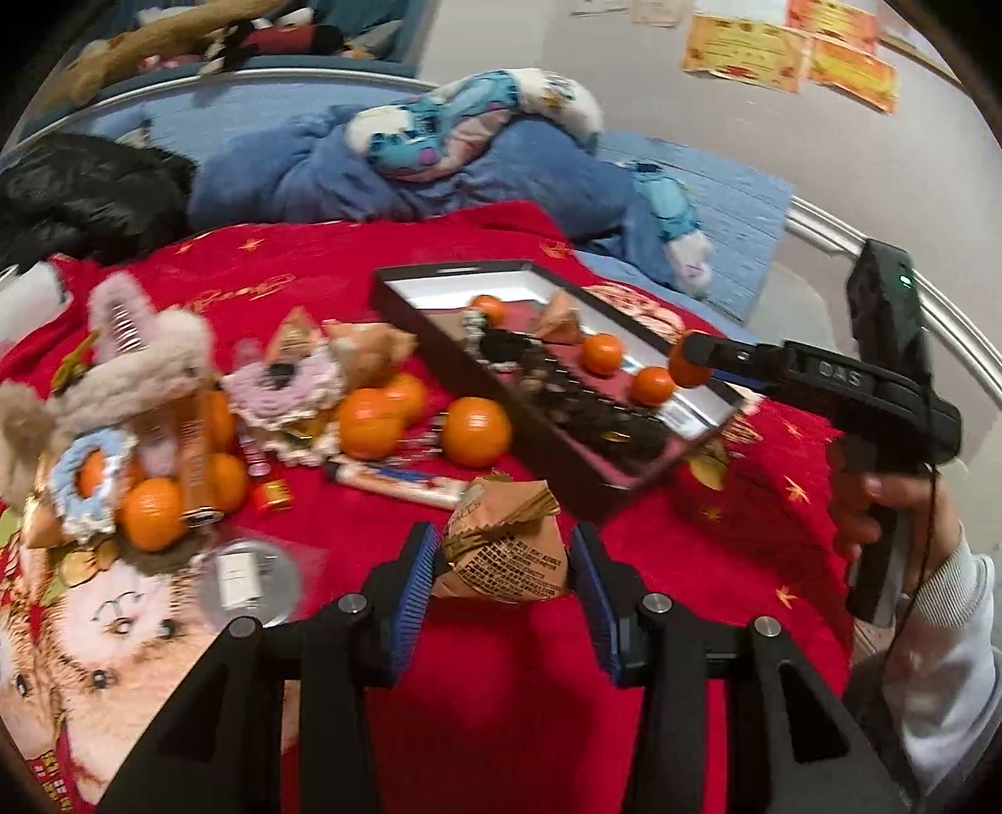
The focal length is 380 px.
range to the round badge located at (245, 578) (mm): 136
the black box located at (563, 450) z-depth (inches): 8
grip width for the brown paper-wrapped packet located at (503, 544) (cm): 4
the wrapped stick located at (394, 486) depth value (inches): 8
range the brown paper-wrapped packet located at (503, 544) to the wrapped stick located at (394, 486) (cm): 10
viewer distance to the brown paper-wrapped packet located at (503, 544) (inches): 4
